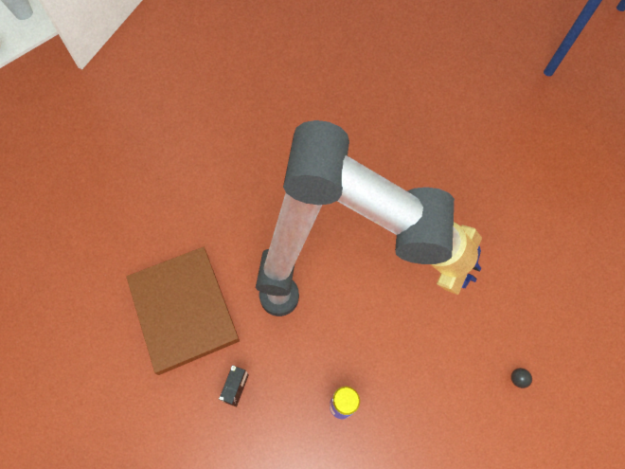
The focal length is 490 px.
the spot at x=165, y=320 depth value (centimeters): 109
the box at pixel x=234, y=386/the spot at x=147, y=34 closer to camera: box at pixel x=234, y=386
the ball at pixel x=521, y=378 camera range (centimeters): 105
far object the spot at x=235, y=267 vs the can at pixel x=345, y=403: spot at x=235, y=267
